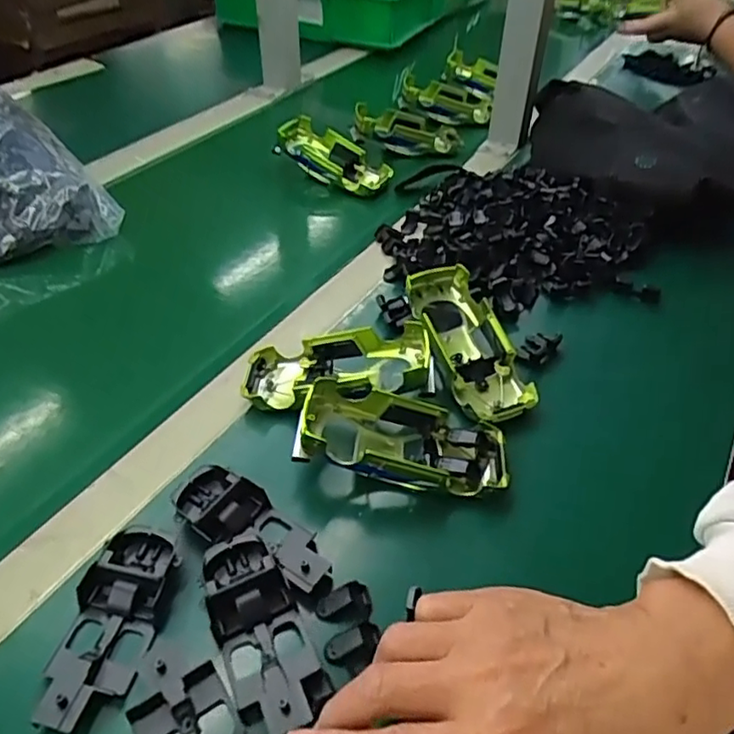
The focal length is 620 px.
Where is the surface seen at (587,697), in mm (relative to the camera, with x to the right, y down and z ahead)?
(84, 126, 238)

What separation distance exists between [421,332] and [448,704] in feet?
0.818

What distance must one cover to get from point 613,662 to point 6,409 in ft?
3.666

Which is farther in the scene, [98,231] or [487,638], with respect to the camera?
[98,231]

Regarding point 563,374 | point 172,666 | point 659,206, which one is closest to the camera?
point 172,666

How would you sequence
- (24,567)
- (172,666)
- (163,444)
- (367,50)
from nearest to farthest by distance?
(172,666) < (24,567) < (163,444) < (367,50)

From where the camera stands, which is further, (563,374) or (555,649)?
(563,374)

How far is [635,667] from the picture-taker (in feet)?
0.804

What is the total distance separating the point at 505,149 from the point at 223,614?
63.3cm

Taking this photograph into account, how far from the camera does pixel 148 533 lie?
35.2 cm

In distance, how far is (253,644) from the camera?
322 millimetres

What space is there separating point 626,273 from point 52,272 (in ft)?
1.775

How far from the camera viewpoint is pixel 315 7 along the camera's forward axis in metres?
1.067

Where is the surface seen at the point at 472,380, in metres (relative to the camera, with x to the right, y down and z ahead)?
(0.077, 0.010, 0.454)

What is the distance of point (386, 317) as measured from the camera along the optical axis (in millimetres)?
505

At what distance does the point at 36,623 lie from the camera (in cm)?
33.6

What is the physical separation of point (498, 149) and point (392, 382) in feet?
1.432

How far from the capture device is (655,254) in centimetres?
57.6

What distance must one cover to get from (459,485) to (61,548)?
0.237 metres

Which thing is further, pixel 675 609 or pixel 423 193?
pixel 423 193

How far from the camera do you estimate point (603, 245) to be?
58.1 cm

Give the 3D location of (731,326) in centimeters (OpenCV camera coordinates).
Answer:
(30.9, -3.4, 52.8)

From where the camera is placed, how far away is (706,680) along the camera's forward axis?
24.0cm
